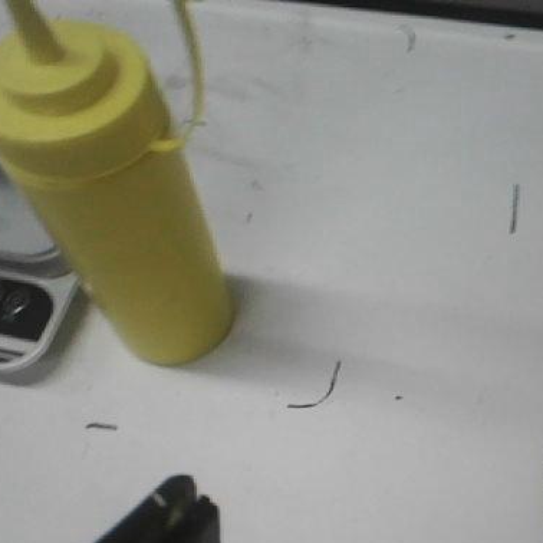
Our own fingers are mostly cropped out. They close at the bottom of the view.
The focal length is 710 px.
Is the bottle at (118,201) rightward of where the gripper currently is? Reply YES or NO.
Answer: NO
In gripper-forward terms, how far away is the bottle at (118,201) from the tips?
Answer: ~15.8 centimeters
In the camera on the hand, the bottle at (118,201) is how much up or down from the gripper center line?
Answer: up by 2.3 centimeters
